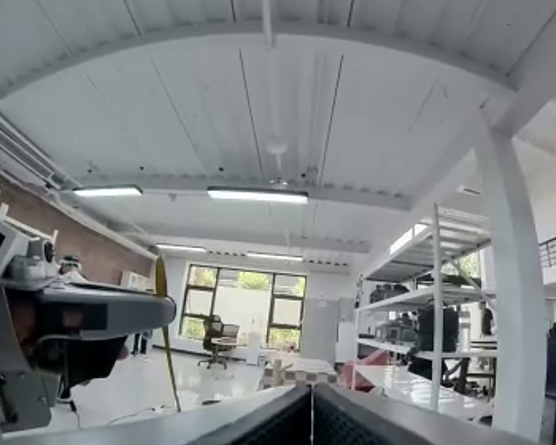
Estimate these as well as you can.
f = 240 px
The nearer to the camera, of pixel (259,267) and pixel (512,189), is pixel (512,189).
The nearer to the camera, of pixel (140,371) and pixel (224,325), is pixel (140,371).
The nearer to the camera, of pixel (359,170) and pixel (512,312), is pixel (512,312).
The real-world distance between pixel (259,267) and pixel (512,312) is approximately 15 feet.
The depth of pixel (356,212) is 12 feet.
